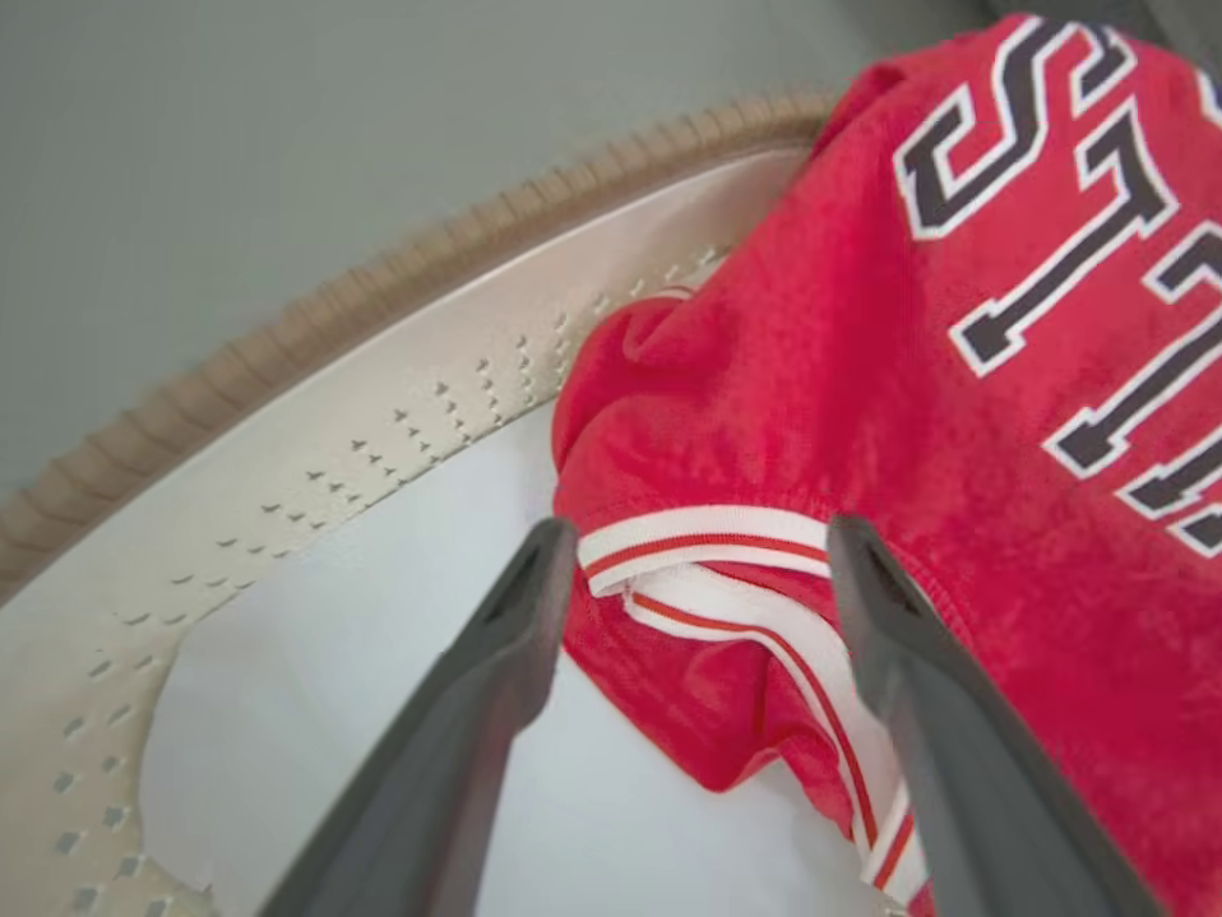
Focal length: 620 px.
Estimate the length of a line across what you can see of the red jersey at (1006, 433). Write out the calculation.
Real size ≈ 23.9 cm
Edges: (842, 831), (1164, 52)
Apparent size = √((1164 − 842)² + (831 − 52)²) = 843 px
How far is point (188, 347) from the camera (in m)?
0.25
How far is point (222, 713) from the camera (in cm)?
17.2
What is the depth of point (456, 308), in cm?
14.6
